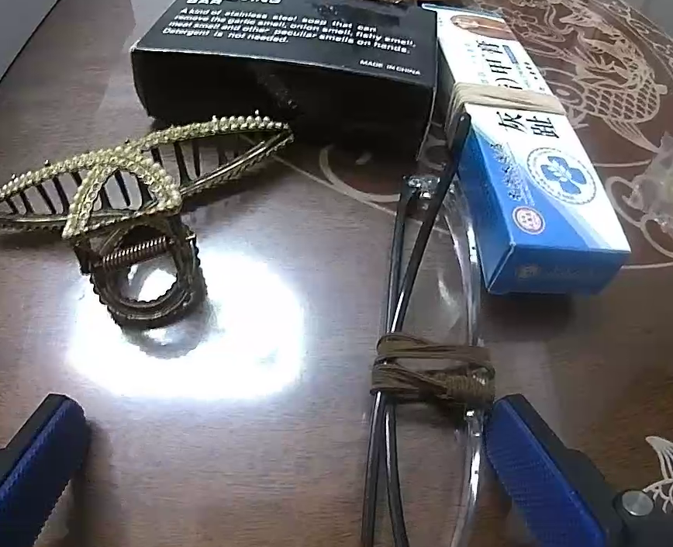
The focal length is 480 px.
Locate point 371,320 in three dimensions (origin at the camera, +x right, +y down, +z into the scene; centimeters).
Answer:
(1.0, 1.4, 14.0)

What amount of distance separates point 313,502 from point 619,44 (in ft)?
1.081

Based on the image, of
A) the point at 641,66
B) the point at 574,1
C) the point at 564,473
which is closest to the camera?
the point at 564,473

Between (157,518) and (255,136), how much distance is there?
5.07 inches

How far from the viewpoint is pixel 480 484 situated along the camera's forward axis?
0.117 meters

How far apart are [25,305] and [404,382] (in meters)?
0.120

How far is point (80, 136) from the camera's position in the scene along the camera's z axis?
17.4 cm

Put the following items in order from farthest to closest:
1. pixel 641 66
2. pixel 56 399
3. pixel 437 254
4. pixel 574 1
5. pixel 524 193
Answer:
pixel 574 1
pixel 641 66
pixel 437 254
pixel 524 193
pixel 56 399

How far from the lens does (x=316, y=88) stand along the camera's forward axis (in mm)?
150

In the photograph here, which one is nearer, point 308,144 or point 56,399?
point 56,399

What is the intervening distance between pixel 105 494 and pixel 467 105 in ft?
0.527

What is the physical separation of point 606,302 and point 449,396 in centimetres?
7.5

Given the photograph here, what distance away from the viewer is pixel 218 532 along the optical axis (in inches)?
4.14

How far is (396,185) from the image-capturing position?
0.168 metres

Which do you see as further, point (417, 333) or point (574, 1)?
point (574, 1)

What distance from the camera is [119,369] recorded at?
125mm

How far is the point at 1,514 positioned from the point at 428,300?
12.6cm

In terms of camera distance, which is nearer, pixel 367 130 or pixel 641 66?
pixel 367 130

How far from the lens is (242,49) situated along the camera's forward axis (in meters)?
0.143

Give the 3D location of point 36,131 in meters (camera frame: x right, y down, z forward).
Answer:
(-0.131, -0.063, 0.174)

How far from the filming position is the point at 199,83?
5.92 inches

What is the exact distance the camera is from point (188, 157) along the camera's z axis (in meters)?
0.168

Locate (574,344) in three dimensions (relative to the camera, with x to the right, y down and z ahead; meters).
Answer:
(0.078, 0.023, 0.140)
